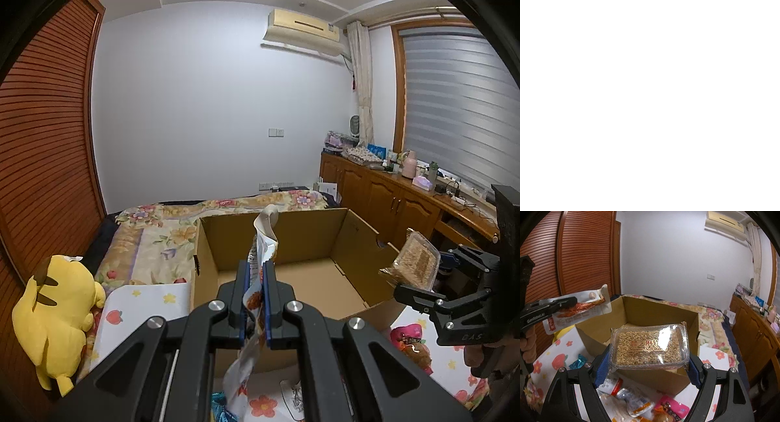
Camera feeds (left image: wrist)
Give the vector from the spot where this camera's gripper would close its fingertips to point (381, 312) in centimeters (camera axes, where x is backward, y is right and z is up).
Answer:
(-6.0, 15.2, -8.5)

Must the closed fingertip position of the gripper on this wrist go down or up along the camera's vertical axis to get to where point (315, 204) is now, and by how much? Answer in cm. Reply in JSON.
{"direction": "up", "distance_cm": 11.7}

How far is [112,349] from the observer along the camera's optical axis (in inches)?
7.67

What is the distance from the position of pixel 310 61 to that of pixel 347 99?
2.131 ft

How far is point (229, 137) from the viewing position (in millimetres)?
1865

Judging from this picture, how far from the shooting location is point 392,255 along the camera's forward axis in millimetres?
270

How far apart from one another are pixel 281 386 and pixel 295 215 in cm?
29.2

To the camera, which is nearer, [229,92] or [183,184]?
[229,92]

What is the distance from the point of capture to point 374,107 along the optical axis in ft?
5.466

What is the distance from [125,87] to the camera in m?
1.289

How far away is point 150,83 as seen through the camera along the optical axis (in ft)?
4.493

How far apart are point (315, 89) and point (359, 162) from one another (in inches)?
38.32

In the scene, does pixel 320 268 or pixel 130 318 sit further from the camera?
pixel 320 268

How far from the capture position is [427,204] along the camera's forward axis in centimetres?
99.1

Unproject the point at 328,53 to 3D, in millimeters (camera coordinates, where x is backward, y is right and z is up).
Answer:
(-1602, 798, 1846)

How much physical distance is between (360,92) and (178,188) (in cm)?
219.1

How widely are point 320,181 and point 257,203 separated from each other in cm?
128.8

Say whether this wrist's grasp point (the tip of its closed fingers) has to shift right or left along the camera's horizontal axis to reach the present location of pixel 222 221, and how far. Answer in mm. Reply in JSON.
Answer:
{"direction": "left", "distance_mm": 63}

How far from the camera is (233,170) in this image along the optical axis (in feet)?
6.683

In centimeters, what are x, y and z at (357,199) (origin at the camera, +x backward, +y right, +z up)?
(-173.6, 94.4, 15.2)

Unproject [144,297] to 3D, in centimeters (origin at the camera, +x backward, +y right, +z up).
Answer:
(-30.8, -21.2, -15.2)

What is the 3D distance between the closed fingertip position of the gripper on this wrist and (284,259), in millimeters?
295

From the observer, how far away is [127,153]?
160.8cm

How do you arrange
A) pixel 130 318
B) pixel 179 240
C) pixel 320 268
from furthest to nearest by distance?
1. pixel 179 240
2. pixel 320 268
3. pixel 130 318

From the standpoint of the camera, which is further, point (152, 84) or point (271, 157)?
point (271, 157)

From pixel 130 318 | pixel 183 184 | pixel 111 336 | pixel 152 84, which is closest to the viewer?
pixel 111 336
